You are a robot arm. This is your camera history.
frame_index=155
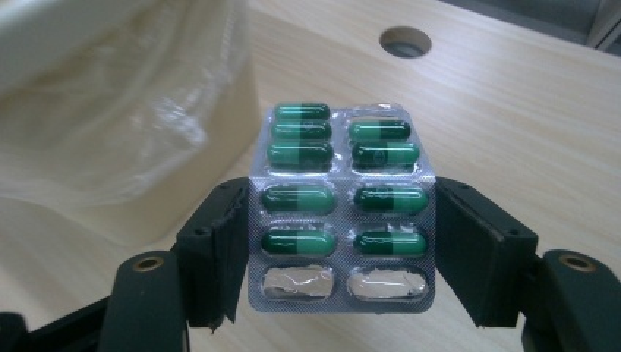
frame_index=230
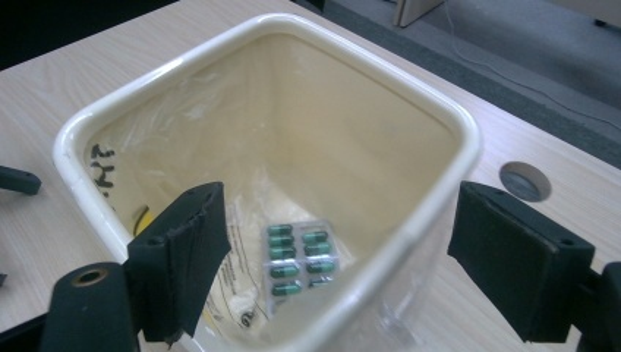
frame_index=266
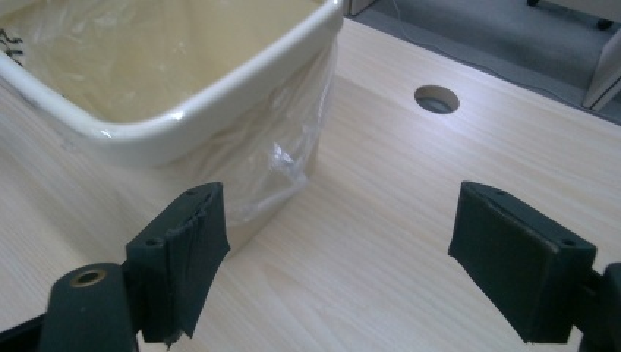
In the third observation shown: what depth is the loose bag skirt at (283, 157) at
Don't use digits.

one hundred eighty millimetres

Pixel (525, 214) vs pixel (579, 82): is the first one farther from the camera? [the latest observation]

no

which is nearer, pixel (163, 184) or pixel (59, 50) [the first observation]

pixel (59, 50)

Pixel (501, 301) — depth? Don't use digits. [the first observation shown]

sixty-nine millimetres

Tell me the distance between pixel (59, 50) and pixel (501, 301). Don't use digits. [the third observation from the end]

one hundred forty-three millimetres

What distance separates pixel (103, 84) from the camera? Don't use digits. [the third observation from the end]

one hundred twenty millimetres

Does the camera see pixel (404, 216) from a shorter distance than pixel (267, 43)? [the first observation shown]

yes

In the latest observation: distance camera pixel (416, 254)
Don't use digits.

two hundred forty-nine millimetres

